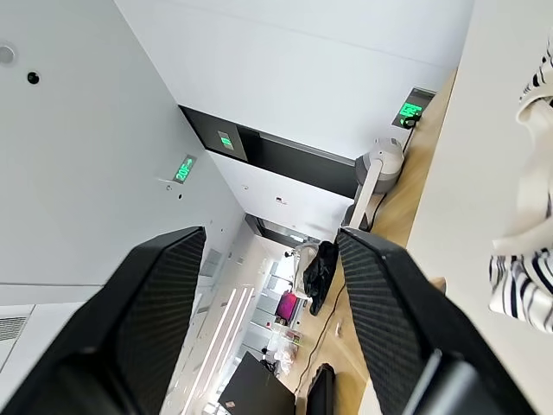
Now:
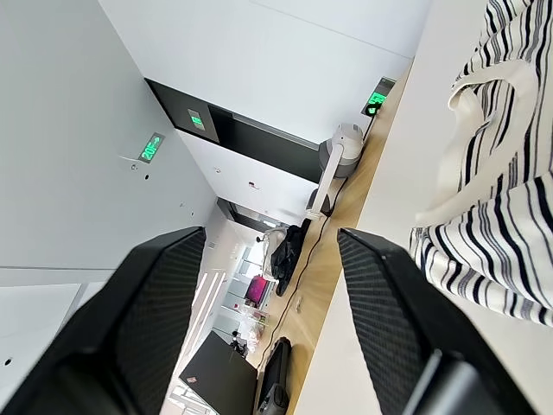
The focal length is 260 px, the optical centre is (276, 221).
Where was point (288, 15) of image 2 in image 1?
[314, 36]
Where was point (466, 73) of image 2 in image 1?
[536, 84]
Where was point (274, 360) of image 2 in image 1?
[317, 388]
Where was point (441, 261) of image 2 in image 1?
[543, 300]
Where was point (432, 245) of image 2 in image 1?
[530, 280]
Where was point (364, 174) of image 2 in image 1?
[408, 190]
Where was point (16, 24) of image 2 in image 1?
[63, 61]
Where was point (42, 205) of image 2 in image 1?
[87, 226]
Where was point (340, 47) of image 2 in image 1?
[367, 61]
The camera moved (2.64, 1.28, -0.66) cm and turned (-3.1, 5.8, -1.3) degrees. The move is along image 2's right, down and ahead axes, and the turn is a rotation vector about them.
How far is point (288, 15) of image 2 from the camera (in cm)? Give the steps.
Same point in image 1: (314, 36)
Lens distortion: small
With the camera's turn undone = (314, 36) rotated by (3.1, -5.8, 1.3) degrees = (293, 17)
Shift in x = 293 − 288 = 5 px, too small to triangulate
Depth by eye ≈ 131.5 cm
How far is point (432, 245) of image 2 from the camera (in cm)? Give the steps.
Same point in image 1: (530, 280)
Lens distortion: small
With the camera's turn undone = (530, 280) rotated by (3.1, -5.8, 1.3) degrees = (480, 266)
Shift in x = 480 − 432 = 48 px
Pixels from centre = 480 − 276 = 204 px
Depth = (focal length × move right − pixels from centre × move ahead) ÷ shift = (260 × 2.64 − 204 × (-0.66)) ÷ 48 = (686.4 − (-134.64)) ÷ 48 = 821.04 ÷ 48 = 17.1 cm
